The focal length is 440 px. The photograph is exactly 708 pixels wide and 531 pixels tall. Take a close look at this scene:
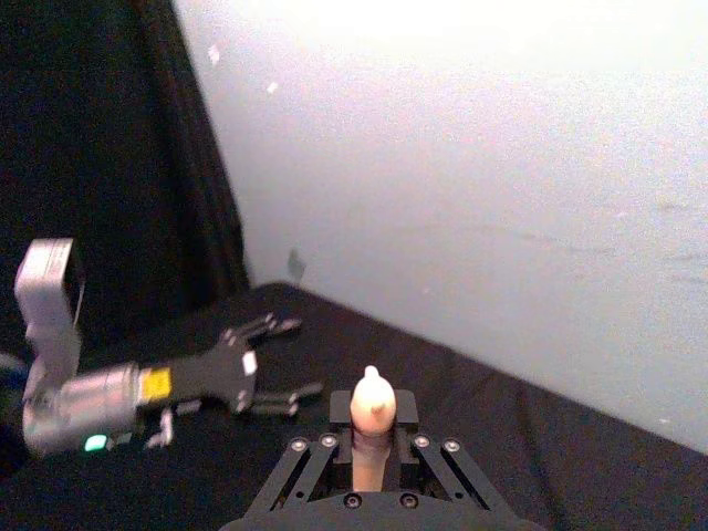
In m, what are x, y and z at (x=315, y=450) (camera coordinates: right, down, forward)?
(-0.011, 0.055, 0.129)

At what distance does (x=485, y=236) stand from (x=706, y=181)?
0.204 metres

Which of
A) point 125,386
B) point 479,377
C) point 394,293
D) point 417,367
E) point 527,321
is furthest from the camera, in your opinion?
point 394,293

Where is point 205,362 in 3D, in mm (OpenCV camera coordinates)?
(-126, 84, 376)

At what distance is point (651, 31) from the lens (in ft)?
1.020

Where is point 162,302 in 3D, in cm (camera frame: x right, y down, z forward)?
(-41.4, 8.0, 95.0)

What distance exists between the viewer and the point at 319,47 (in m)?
0.581

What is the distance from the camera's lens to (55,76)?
76.3 centimetres

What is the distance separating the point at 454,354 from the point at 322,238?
0.300 meters

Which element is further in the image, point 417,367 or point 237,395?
point 417,367

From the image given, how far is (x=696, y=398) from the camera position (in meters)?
0.373

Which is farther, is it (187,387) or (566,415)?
(566,415)

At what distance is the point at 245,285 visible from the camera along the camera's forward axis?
1.025 meters

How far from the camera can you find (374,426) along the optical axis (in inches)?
5.61

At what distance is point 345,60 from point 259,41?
208mm

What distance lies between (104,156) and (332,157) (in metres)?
0.488

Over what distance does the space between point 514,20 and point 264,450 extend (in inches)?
19.09

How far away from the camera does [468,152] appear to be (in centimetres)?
46.3

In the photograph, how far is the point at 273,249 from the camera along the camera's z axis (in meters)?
0.896

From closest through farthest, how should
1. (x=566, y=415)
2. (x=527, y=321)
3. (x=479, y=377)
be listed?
(x=566, y=415) → (x=527, y=321) → (x=479, y=377)

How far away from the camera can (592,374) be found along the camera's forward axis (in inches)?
17.36

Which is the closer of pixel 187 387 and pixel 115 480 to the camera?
pixel 187 387
